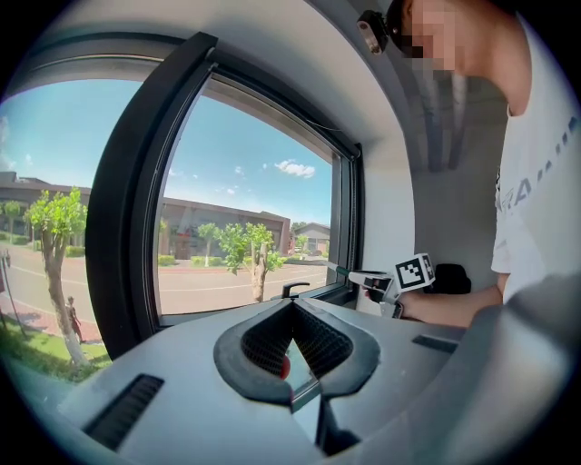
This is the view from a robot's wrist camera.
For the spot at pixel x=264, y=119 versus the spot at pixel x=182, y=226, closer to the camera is the spot at pixel x=182, y=226.
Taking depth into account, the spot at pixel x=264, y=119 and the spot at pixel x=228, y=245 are 0.473 m apart.
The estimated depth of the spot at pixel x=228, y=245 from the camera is 0.390 m.
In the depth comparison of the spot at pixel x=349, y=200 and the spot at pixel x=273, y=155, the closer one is the spot at pixel x=273, y=155.
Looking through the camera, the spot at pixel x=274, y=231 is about 0.494 m away.
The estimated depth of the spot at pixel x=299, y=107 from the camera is 0.425 m.
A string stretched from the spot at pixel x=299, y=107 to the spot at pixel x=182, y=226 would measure 0.573 m.
